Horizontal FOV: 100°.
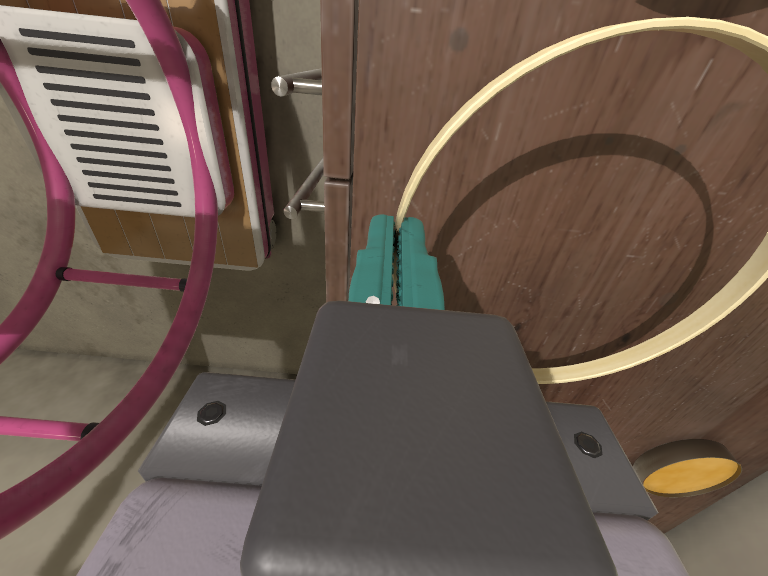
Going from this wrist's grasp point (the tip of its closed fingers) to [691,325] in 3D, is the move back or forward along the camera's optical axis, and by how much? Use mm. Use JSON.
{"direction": "forward", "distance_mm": 26}

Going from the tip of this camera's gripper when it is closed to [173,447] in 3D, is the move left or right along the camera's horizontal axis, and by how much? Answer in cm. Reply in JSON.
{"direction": "left", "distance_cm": 4.0}

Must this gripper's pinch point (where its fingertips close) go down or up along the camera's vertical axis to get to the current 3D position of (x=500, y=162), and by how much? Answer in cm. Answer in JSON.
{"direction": "up", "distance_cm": 5.0}

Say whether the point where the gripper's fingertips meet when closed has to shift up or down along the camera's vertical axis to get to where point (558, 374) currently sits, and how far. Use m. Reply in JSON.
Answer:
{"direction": "down", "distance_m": 0.088}

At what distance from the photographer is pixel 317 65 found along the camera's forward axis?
32.59 inches

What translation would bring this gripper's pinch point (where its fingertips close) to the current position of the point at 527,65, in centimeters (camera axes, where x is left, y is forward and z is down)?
(-4.6, -4.8, -5.2)

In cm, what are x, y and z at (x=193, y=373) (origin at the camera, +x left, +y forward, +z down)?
(87.9, 149.8, 39.4)

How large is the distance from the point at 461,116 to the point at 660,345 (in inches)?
7.44

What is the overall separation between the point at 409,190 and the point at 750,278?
0.187m

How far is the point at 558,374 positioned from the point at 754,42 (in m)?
0.181

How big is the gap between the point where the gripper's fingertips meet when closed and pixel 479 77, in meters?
0.100

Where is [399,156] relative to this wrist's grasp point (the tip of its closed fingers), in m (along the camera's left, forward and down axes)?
(-0.004, 0.039, -0.054)

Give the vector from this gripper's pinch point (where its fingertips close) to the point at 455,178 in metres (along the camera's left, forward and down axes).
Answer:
(-0.040, 0.046, -0.042)

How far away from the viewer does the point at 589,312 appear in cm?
27.1

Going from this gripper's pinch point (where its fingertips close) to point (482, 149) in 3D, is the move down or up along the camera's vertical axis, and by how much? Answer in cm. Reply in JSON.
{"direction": "up", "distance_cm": 5.7}

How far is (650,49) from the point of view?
0.169 m

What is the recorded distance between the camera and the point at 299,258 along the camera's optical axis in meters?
1.167

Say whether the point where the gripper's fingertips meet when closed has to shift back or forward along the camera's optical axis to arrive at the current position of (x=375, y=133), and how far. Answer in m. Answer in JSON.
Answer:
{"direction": "forward", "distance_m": 0.032}

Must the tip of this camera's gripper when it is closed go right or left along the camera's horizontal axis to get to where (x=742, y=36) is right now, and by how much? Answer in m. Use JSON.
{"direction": "right", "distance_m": 0.116}

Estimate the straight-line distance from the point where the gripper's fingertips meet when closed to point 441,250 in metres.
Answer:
0.085
